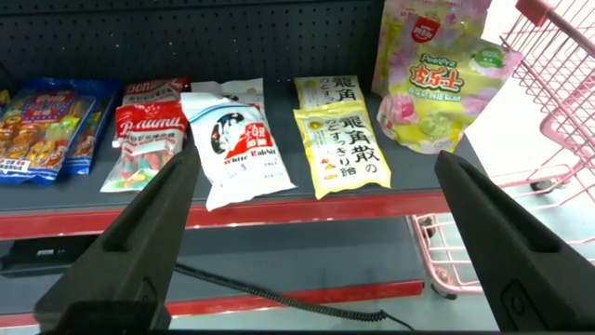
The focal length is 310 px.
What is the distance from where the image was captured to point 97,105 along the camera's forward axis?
550 mm

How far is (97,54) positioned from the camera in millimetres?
548

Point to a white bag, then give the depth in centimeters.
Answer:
(236,140), 46.7 centimeters

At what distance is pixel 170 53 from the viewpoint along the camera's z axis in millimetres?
559

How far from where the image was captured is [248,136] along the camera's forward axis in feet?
1.524

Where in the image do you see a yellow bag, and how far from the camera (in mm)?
[344,135], 508 mm

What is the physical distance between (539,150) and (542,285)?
1185 millimetres

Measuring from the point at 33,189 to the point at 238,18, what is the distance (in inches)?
16.62

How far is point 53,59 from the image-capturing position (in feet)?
1.800

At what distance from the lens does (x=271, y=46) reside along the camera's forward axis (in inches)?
22.25

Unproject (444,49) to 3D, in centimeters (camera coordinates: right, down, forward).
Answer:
(21.4, -17.7, 43.4)

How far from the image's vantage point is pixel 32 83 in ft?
1.842

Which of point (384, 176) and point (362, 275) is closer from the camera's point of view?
point (384, 176)

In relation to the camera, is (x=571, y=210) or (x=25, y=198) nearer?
(x=25, y=198)

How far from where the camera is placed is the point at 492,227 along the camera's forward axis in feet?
0.300

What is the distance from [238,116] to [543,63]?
47.3 centimetres

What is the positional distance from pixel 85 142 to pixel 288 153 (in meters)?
0.335

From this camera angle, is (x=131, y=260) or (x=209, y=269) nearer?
(x=131, y=260)

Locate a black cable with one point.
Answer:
(295,303)

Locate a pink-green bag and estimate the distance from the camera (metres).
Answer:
[437, 75], 0.438 metres

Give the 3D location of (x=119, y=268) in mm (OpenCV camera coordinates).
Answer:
(-42, 23, 73)
